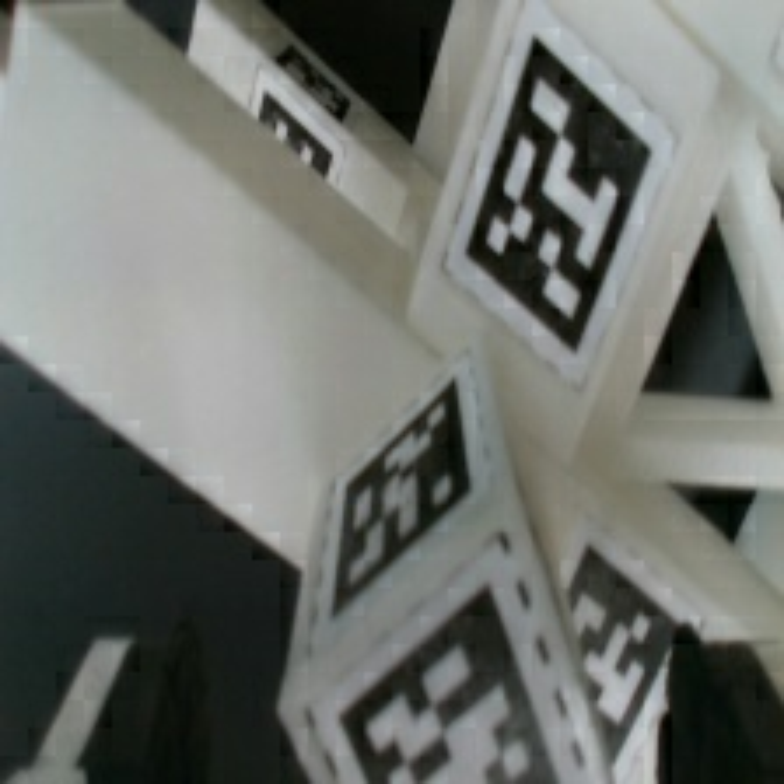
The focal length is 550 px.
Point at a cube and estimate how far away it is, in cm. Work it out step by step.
Position in the image: (432, 642)
Edges: (292, 647), (541, 565)
Size in pixels = √((541 - 292)² + (647 - 565)²) = 262 px
Real size ≈ 3.0 cm
Distance from the camera = focal length · real size / size in pixels = 550 · 3.0 / 262 = 6.3 cm
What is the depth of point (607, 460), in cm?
9.6
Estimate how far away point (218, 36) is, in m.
0.144
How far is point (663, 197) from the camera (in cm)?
8.0
